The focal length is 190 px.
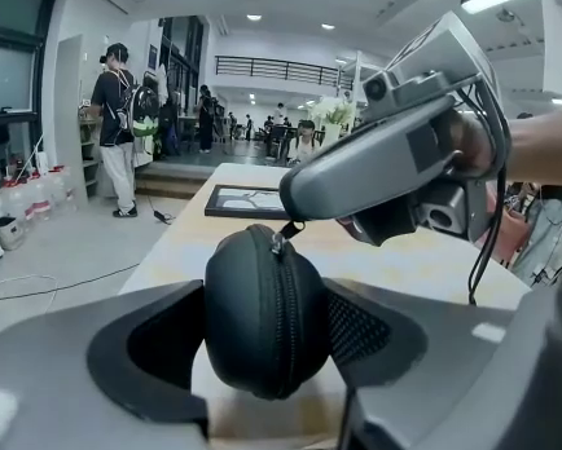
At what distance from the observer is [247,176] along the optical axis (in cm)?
61.5

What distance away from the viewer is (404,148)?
0.228 ft

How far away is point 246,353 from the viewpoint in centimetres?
8.8

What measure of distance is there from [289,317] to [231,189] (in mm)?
408

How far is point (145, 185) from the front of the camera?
215.8 centimetres

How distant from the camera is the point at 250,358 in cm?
8.7

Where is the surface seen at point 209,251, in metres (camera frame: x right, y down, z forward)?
(-0.096, 0.038, 0.258)

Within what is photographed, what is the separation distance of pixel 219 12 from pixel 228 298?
343.9 cm

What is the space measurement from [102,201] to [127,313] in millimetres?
2576

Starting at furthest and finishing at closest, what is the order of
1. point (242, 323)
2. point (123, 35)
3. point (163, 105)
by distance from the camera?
1. point (163, 105)
2. point (123, 35)
3. point (242, 323)

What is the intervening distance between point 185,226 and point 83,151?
2.332 metres

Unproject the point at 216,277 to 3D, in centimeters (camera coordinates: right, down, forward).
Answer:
(-3.3, 2.8, 10.0)

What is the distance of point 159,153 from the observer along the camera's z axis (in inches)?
110.87

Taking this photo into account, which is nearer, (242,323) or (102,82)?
(242,323)

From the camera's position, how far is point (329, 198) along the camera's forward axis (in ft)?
0.258

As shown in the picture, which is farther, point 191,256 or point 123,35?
point 123,35

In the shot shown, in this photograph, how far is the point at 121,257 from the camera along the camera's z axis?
115.7 cm

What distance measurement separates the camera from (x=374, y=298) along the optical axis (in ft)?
0.284

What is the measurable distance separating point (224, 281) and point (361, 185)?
0.078 meters

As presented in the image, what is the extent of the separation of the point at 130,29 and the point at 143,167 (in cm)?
225.2

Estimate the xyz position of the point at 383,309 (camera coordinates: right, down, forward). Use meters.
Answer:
(0.042, 0.035, 0.076)

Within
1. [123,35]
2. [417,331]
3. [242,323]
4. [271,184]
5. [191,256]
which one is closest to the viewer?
[417,331]
